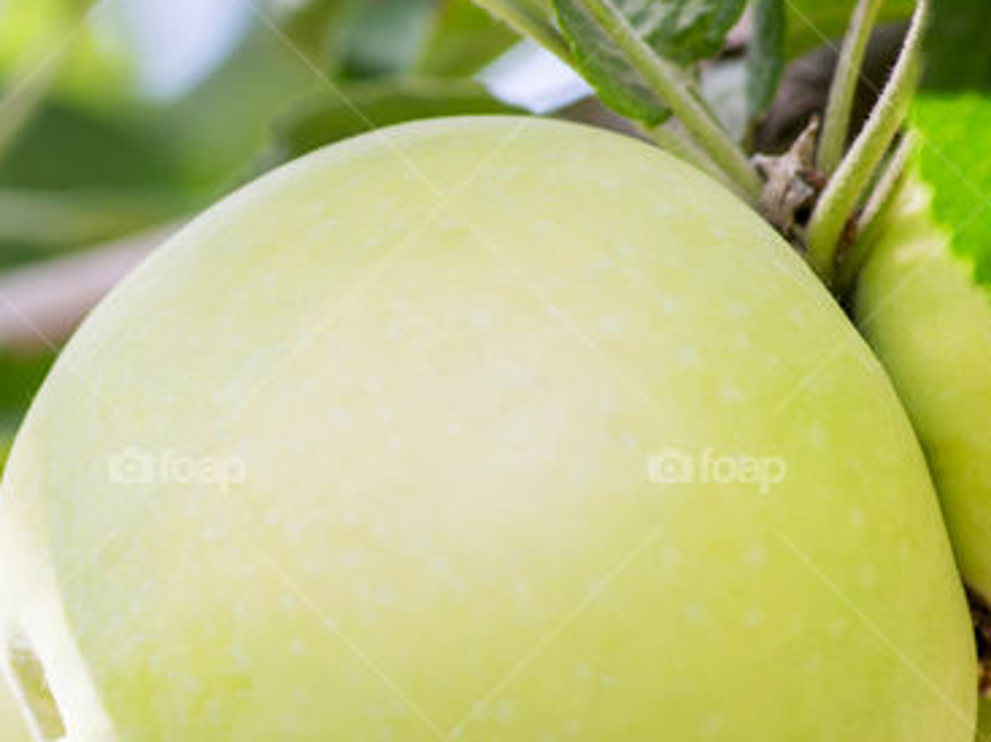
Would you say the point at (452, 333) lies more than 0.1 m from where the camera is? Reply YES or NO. YES
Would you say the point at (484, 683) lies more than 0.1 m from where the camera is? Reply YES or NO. YES
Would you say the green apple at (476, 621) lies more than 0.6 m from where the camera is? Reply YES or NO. NO
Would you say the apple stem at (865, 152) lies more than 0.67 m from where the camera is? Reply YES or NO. NO
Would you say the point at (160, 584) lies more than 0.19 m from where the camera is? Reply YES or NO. YES
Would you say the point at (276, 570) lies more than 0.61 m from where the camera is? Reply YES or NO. NO
